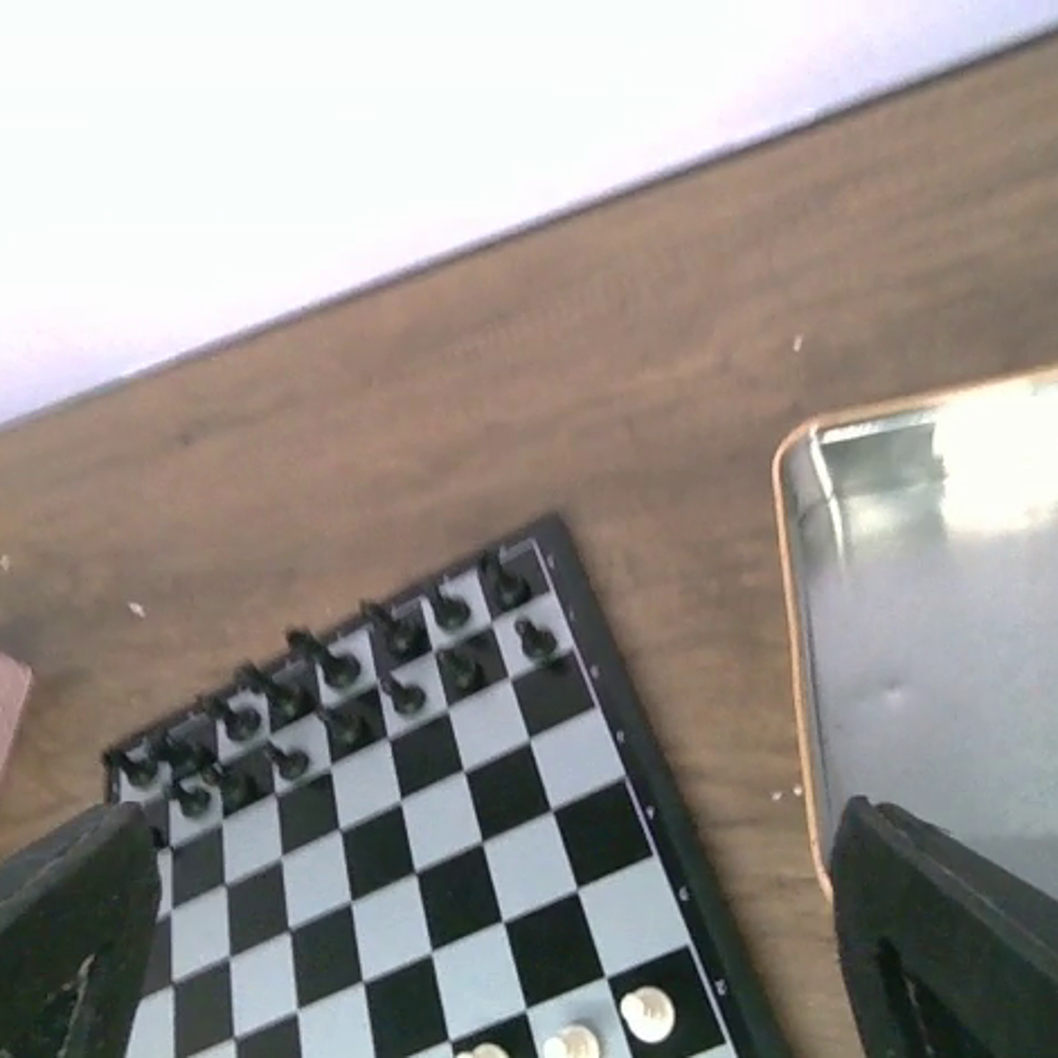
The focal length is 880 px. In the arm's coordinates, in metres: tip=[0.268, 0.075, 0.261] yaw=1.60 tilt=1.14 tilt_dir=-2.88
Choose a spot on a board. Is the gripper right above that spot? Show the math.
Board: pixel (473, 867)
Going straight down, the gripper lands: below the image
Error right in the image ≈ -0.120 m
Error up in the image ≈ 0.078 m
Image right, in the arm's axes = (cos(yaw), sin(yaw)) = (cos(1.60), sin(1.60)) = (-0.029, 1.000)
Image up, in the arm's axes = (-sin(yaw), cos(yaw)) = (-1.000, -0.029)
Move = error right × image right + error up × image up = -0.120 × (-0.029, 1.000) + 0.078 × (-1.000, -0.029) = (-0.075, -0.122) m
Goal = tip + move = (0.268, 0.075) + (-0.075, -0.122) = (0.193, -0.047) m
Distance to move = √((-0.075)² + (-0.122)²) = 0.143 m
Lined up (within 0.02 m)? 0.143 ≥ 0.02, so no
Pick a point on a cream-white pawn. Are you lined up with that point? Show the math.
Cream-white pawn: pixel (579, 1041)
Going straight down, the gripper lands: below the image
Error right in the image ≈ -0.078 m
Error up in the image ≈ 0.014 m
Image right, in the arm's axes = (cos(yaw), sin(yaw)) = (cos(1.60), sin(1.60)) = (-0.029, 1.000)
Image up, in the arm's axes = (-sin(yaw), cos(yaw)) = (-1.000, -0.029)
Move = error right × image right + error up × image up = -0.078 × (-0.029, 1.000) + 0.014 × (-1.000, -0.029) = (-0.012, -0.078) m
Goal = tip + move = (0.268, 0.075) + (-0.012, -0.078) = (0.256, -0.003) m
Distance to move = √((-0.012)² + (-0.078)²) = 0.079 m
Lined up (within 0.02 m)? 0.079 ≥ 0.02, so no
